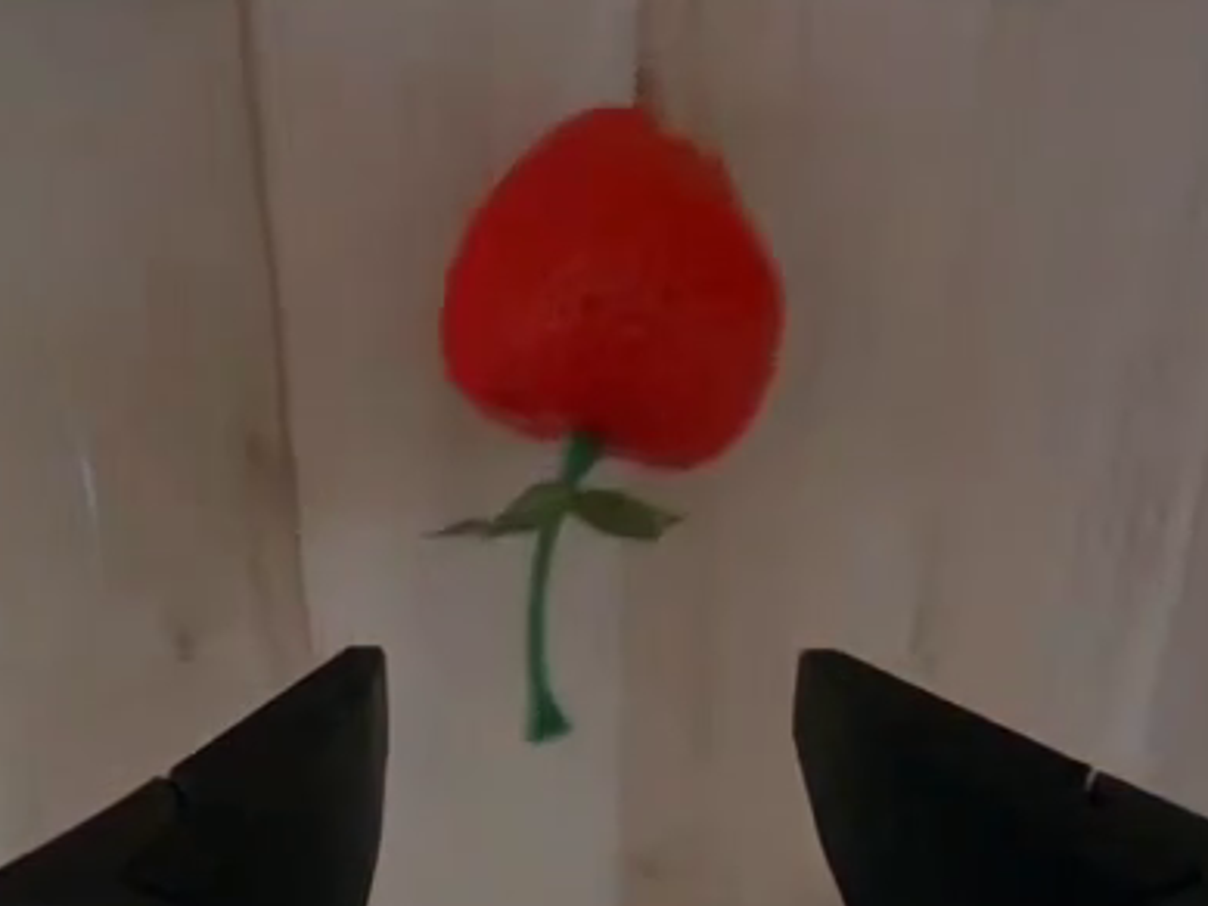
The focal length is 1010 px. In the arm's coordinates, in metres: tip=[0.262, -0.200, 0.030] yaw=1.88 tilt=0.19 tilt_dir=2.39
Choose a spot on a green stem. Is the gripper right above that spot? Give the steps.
Green stem: at (579, 454)
Where the gripper would land: (521, 580)
Offset right in the picture ≈ 0.003 m
Offset up in the picture ≈ 0.023 m
Picture right, in the arm's axes = (cos(yaw), sin(yaw)) = (cos(1.88), sin(1.88)) = (-0.304, 0.953)
Picture up, in the arm's axes = (-sin(yaw), cos(yaw)) = (-0.953, -0.304)
Move = offset right × picture right + offset up × picture up = 0.003 × (-0.304, 0.953) + 0.023 × (-0.953, -0.304) = (-0.023, -0.004) m
Target = tip + move = (0.262, -0.200) + (-0.023, -0.004) = (0.239, -0.204) m
Length of the move = √((-0.023)² + (-0.004)²) = 0.023 m
Lined up (within 0.02 m)? 0.023 ≥ 0.02, so no
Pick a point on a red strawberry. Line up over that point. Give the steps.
Red strawberry: at (613, 299)
Where the gripper would land: (521, 580)
Offset right in the picture ≈ 0.005 m
Offset up in the picture ≈ 0.042 m
Picture right, in the arm's axes = (cos(yaw), sin(yaw)) = (cos(1.88), sin(1.88)) = (-0.304, 0.953)
Picture up, in the arm's axes = (-sin(yaw), cos(yaw)) = (-0.953, -0.304)
Move = offset right × picture right + offset up × picture up = 0.005 × (-0.304, 0.953) + 0.042 × (-0.953, -0.304) = (-0.042, -0.008) m
Target = tip + move = (0.262, -0.200) + (-0.042, -0.008) = (0.220, -0.208) m
Length of the move = √((-0.042)² + (-0.008)²) = 0.043 m
Already lined up (within 0.02 m)? 0.043 ≥ 0.02, so no
